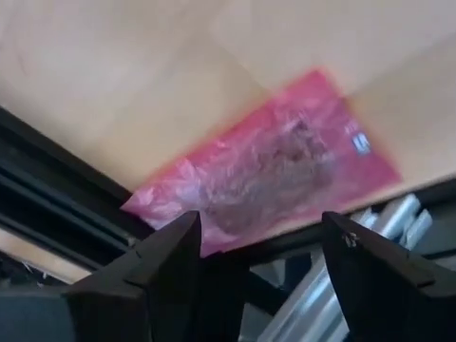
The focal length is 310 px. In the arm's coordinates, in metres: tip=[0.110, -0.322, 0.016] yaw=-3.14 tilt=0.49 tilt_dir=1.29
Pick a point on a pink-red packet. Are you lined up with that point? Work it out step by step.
Pink-red packet: at (293, 162)
Spot straight below the gripper: (271, 167)
Error right in the image ≈ 0.008 m
Error up in the image ≈ 0.005 m
Image right, in the arm's axes = (cos(yaw), sin(yaw)) = (cos(-3.14), sin(-3.14)) = (-1.000, -0.002)
Image up, in the arm's axes = (-sin(yaw), cos(yaw)) = (0.002, -1.000)
Move = error right * image right + error up * image up = 0.008 * (-1.000, -0.002) + 0.005 * (0.002, -1.000) = (-0.008, -0.005) m
Goal = tip + move = (0.110, -0.322) + (-0.008, -0.005) = (0.102, -0.327) m
Length of the move = sqrt((-0.008)^2 + (-0.005)^2) = 0.009 m
Lined up (within 0.02 m)? 0.009 < 0.02, so yes
